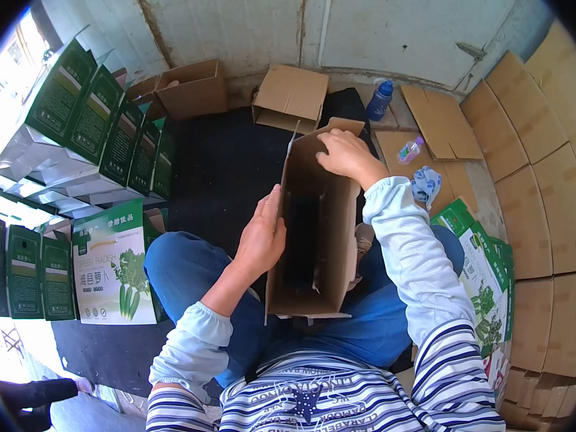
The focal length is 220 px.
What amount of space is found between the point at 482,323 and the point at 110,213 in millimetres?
1342

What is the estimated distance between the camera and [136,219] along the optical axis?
494 mm

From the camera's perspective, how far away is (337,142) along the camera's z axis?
1.090ft

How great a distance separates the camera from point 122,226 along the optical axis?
0.488 metres

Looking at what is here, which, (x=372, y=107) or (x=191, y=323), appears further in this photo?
(x=372, y=107)

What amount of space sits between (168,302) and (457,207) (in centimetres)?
103.7

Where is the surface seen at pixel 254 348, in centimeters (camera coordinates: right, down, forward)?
(-6.6, 25.7, 37.4)

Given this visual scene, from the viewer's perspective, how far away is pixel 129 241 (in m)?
0.482

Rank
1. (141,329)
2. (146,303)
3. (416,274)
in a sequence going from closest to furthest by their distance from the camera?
1. (416,274)
2. (146,303)
3. (141,329)

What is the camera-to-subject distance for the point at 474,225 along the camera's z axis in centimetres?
69.3

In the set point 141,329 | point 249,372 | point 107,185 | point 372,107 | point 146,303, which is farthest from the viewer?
point 372,107

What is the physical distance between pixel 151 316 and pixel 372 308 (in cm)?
52.0

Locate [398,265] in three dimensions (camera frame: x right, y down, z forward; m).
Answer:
(0.154, 0.068, 0.278)

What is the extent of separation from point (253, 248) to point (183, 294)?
0.446 ft

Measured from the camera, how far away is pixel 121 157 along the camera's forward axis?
48.3cm

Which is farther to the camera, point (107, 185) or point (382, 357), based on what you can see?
point (107, 185)

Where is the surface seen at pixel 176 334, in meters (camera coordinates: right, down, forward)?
(-0.164, 0.172, 0.260)

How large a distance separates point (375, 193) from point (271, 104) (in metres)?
0.626

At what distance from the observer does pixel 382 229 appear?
288 mm

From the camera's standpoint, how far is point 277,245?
328mm

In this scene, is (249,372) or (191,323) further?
(249,372)

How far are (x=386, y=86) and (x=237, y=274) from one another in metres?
0.827

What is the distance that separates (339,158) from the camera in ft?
1.046
